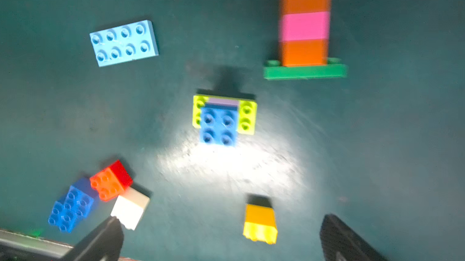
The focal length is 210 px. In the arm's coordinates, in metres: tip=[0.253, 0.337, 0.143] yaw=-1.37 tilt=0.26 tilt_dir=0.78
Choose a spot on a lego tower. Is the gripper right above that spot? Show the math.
Lego tower: at (305, 25)
Where the gripper would land: (232, 148)
Offset right in the image ≈ 0.054 m
Offset up in the image ≈ 0.096 m
Image right, in the arm's axes = (cos(yaw), sin(yaw)) = (cos(-1.37), sin(-1.37)) = (0.199, -0.980)
Image up, in the arm's axes = (-sin(yaw), cos(yaw)) = (0.980, 0.199)
Move = offset right × image right + offset up × image up = 0.054 × (0.199, -0.980) + 0.096 × (0.980, 0.199) = (0.105, -0.034) m
New position = tip + move = (0.253, 0.337) + (0.105, -0.034) = (0.358, 0.303) m
Length of the move = √(0.105² + (-0.034)²) = 0.110 m
Lined up (within 0.02 m)? 0.110 ≥ 0.02, so no
